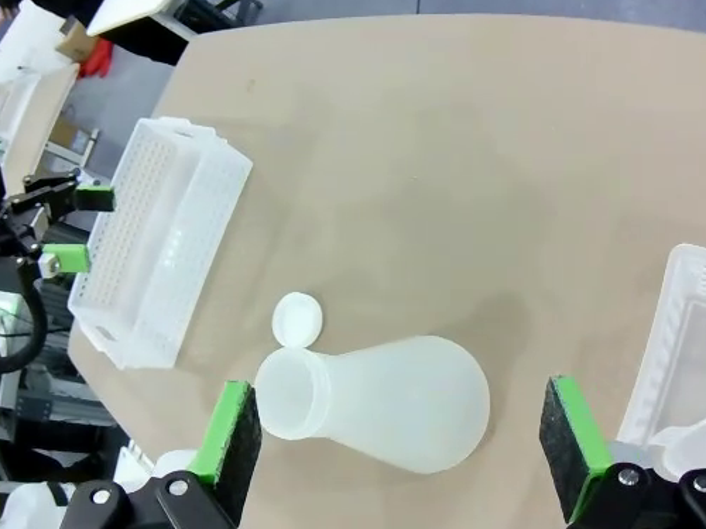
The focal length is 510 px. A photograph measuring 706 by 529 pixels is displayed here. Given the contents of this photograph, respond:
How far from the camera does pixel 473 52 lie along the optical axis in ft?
1.478

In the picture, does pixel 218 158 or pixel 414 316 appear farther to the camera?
pixel 218 158

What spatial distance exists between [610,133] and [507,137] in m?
0.089

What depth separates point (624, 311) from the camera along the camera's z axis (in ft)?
1.042

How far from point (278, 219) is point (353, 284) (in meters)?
0.131

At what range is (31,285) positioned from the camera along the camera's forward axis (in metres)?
0.336

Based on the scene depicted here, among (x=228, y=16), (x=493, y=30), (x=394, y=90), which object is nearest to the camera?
(x=493, y=30)

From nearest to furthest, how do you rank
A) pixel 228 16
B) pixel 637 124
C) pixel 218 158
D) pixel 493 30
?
pixel 637 124, pixel 493 30, pixel 218 158, pixel 228 16

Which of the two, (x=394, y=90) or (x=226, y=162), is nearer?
(x=394, y=90)

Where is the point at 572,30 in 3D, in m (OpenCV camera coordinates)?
(0.195, -0.211, 0.395)

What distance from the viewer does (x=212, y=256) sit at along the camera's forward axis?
58.6cm

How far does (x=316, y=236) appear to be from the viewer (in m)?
0.501

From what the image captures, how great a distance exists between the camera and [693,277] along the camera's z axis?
0.260 meters

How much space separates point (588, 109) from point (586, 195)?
77 millimetres

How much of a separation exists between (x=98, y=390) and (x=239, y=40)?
0.567 meters

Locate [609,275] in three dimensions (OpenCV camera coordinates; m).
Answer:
(0.181, 0.009, 0.330)

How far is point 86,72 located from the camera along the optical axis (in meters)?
3.890

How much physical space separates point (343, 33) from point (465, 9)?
1269mm

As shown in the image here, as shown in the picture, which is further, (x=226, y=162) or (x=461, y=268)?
(x=226, y=162)

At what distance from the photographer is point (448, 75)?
0.461m

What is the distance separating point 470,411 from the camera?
1.091 feet

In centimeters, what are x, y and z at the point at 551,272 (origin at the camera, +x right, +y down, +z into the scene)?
(14.6, 0.7, 35.6)

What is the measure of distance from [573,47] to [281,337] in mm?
381
